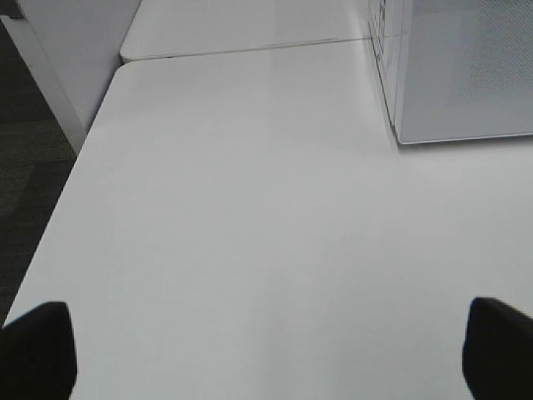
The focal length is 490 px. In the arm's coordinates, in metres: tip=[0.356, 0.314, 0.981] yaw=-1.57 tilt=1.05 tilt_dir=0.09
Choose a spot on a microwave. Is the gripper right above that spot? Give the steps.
Microwave: at (477, 65)
Spot straight below the gripper: below the picture
Offset right in the picture ≈ 0.163 m
Offset up in the picture ≈ 0.323 m
Picture right, in the arm's axes = (cos(yaw), sin(yaw)) = (cos(-1.57), sin(-1.57)) = (0.001, -1.000)
Picture up, in the arm's axes = (-sin(yaw), cos(yaw)) = (1.000, 0.001)
Move = offset right × picture right + offset up × picture up = 0.163 × (0.001, -1.000) + 0.323 × (1.000, 0.001) = (0.323, -0.163) m
Target = tip + move = (0.356, 0.314) + (0.323, -0.163) = (0.679, 0.151) m
Length of the move = √(0.323² + (-0.163)²) = 0.362 m
Lined up (within 0.02 m)? 0.362 ≥ 0.02, so no
